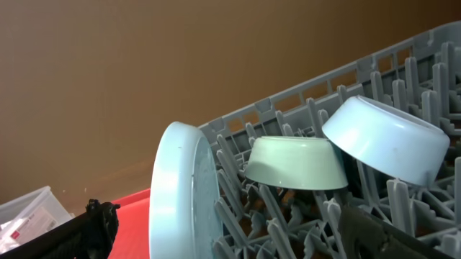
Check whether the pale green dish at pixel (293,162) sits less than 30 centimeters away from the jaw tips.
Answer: yes
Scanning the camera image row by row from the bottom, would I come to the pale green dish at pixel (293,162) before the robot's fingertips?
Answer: no
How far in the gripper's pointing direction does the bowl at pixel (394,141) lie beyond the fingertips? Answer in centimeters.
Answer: 11.6 centimeters
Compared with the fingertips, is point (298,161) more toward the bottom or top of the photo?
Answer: top
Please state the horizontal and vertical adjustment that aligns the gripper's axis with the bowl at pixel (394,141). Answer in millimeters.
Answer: right 150 millimeters; down 27 millimeters
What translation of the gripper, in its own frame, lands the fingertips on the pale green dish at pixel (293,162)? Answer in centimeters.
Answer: right 6.6 centimeters; down 6.0 centimeters; forward 13.1 centimeters
